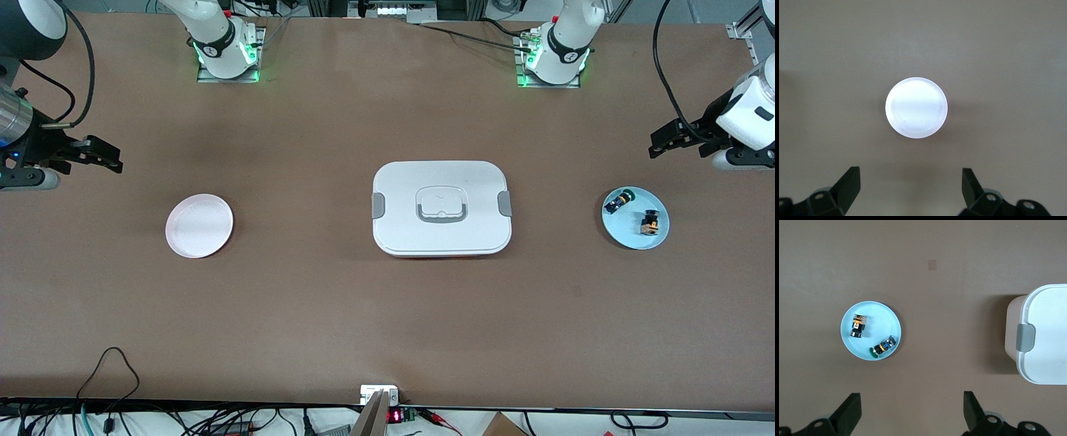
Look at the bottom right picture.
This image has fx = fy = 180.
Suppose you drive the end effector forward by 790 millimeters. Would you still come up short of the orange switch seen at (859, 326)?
No.
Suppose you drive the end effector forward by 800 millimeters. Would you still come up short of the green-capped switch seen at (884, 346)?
No.
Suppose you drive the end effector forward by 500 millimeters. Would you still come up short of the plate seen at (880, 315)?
No.
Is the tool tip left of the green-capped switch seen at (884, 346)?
No.
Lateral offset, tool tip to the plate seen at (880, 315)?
127 millimeters left.
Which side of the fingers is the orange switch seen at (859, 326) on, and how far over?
182 millimeters left.
